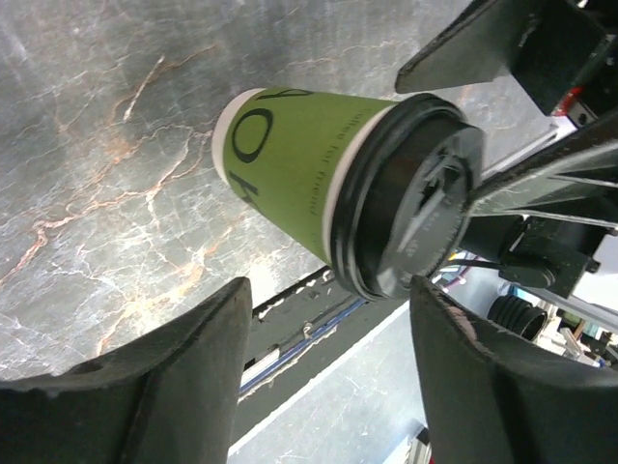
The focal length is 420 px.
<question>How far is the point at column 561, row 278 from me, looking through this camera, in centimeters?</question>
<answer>39.0</answer>
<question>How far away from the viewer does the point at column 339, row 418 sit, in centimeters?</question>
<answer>47.1</answer>
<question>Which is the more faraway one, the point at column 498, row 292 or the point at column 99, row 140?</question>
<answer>point at column 498, row 292</answer>
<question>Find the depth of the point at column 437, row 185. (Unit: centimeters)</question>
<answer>15.4</answer>
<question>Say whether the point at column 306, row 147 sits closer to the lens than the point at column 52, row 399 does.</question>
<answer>no</answer>
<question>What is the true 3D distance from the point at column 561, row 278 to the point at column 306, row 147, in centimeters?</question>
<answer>34.5</answer>
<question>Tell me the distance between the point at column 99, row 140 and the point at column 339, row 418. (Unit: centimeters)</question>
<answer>40.0</answer>
